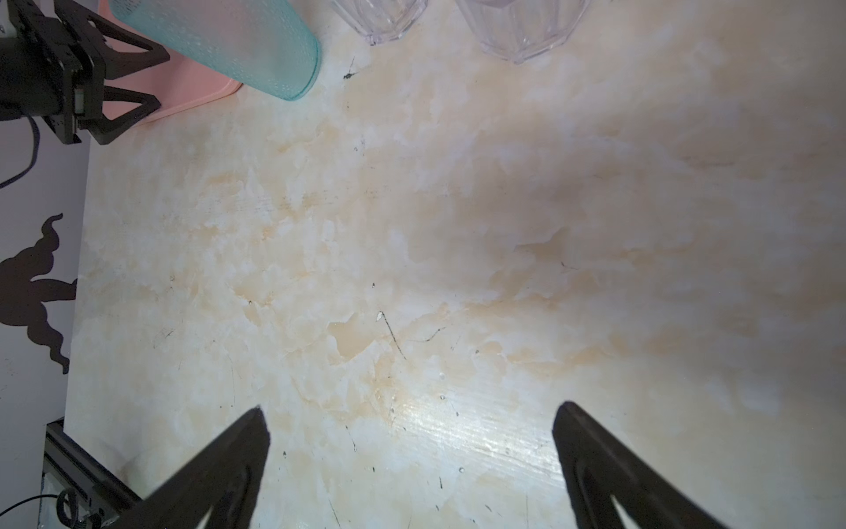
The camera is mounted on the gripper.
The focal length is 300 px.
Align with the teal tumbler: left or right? Left for the teal tumbler.
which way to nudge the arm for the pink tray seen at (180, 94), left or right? Left, judging by the image.
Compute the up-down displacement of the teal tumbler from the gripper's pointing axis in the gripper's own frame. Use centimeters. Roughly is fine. Should be 12 centimetres up.
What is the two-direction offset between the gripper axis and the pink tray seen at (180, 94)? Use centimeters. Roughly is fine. Shift 27 centimetres left and 8 centimetres up.
